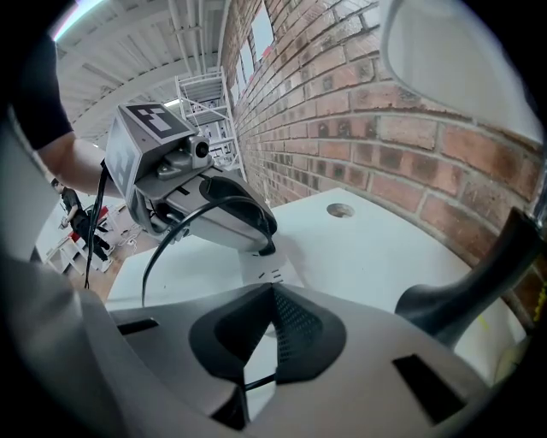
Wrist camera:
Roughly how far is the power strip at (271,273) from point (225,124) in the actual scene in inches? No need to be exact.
Just about 99 inches.
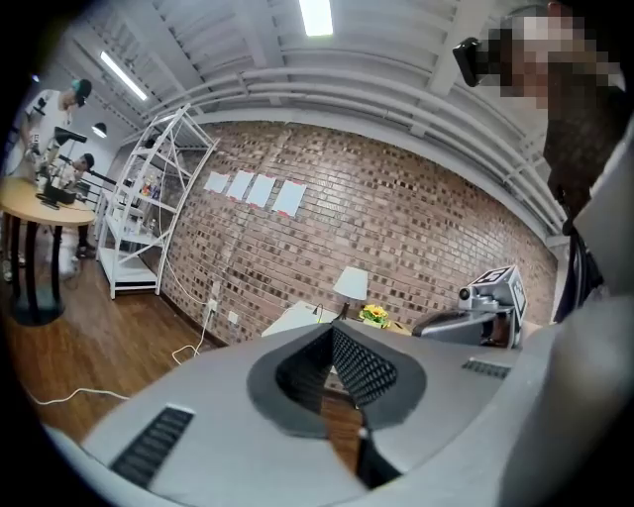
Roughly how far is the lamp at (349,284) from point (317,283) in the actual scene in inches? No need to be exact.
Just about 13 inches.
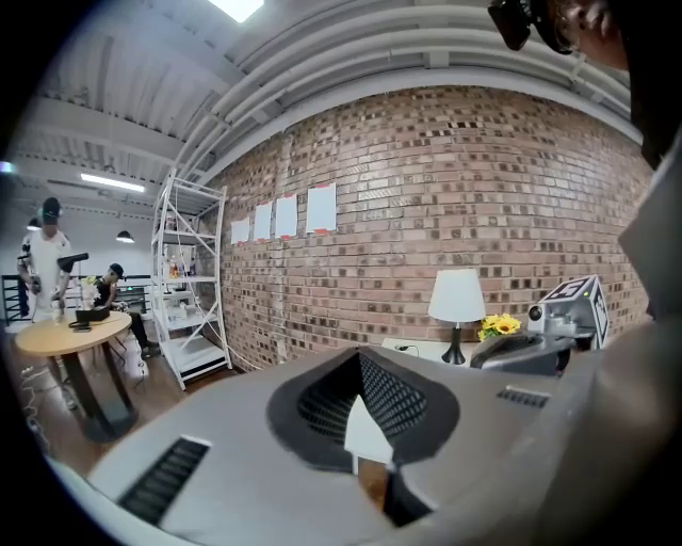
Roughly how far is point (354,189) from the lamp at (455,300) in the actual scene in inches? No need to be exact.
Just about 30 inches.
